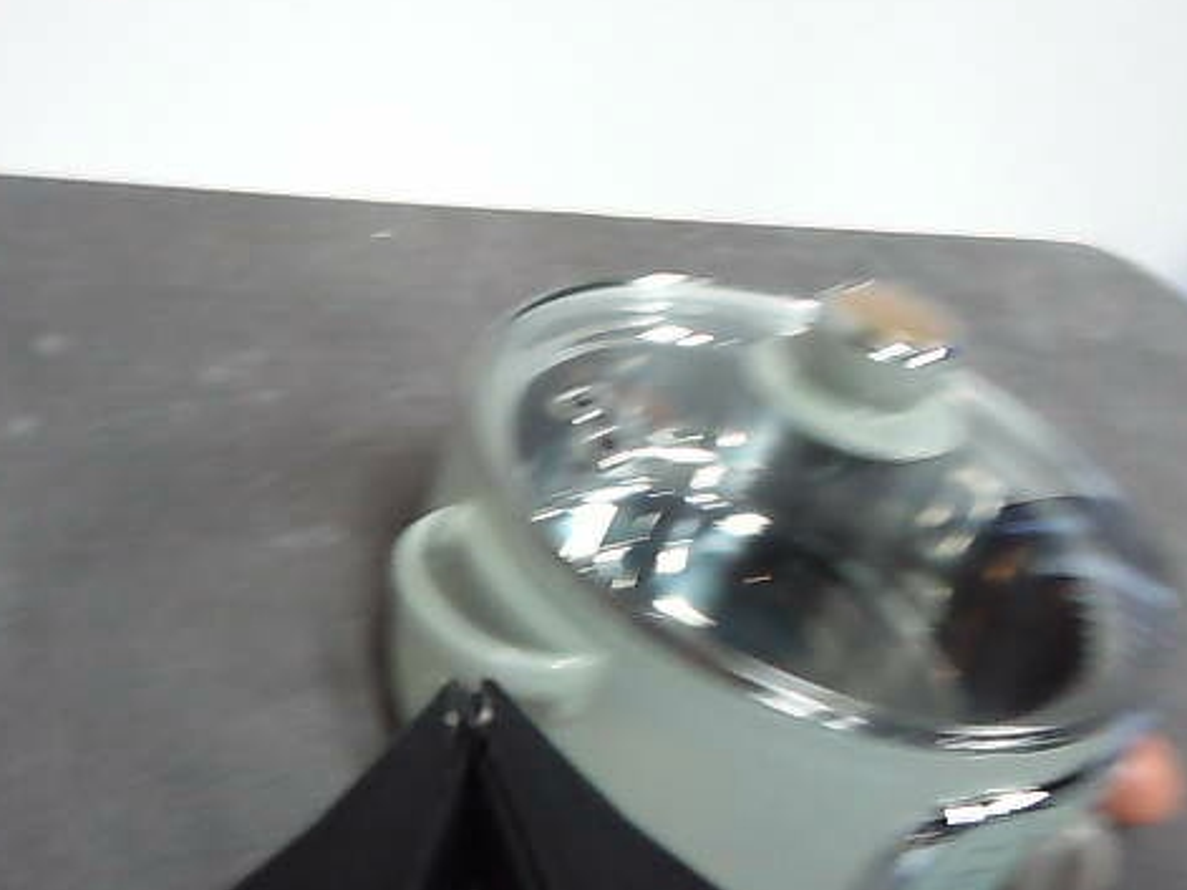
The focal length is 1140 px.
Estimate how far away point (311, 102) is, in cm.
74.2
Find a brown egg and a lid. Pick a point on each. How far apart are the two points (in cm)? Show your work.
Brown egg: pixel (1147, 790), depth: about 45.4 cm
Lid: pixel (941, 500), depth: about 45.1 cm
Difference across the image: about 14.1 cm
Depth difference = 45.4 - 45.1 = 0.3 cm
Distance = sqrt(difference across the image^2 + depth difference^2) = sqrt(14.1^2 + 0.3^2) = 14.1 cm
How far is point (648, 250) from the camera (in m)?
0.838
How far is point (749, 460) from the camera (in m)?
0.459
